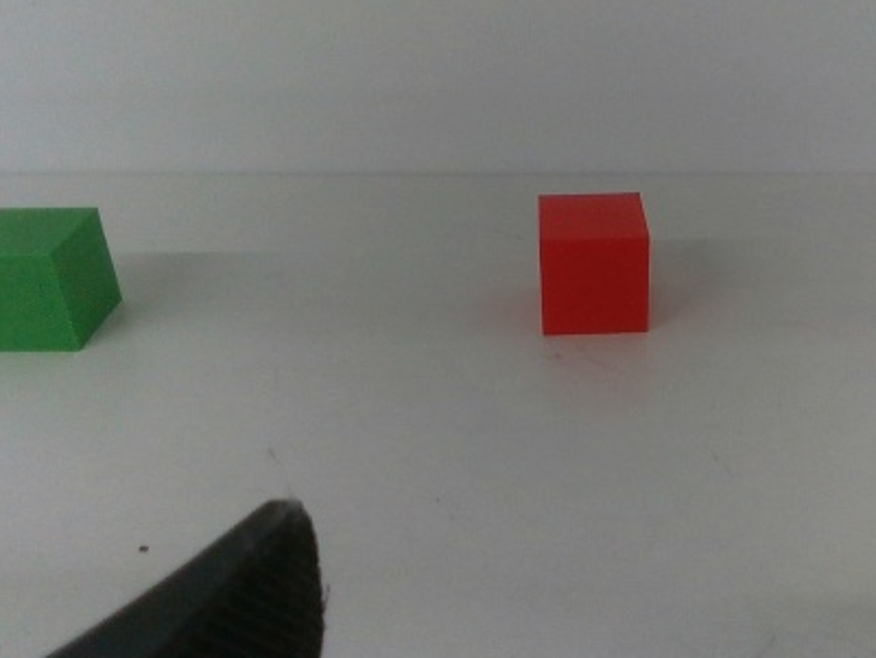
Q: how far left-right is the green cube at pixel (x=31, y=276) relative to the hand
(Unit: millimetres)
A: I'd say 247 mm to the left.
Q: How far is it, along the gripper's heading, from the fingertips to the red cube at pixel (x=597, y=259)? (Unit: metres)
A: 0.322 m or so.
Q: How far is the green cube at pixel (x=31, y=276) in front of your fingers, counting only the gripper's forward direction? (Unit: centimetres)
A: 31.7 cm in the pointing direction.
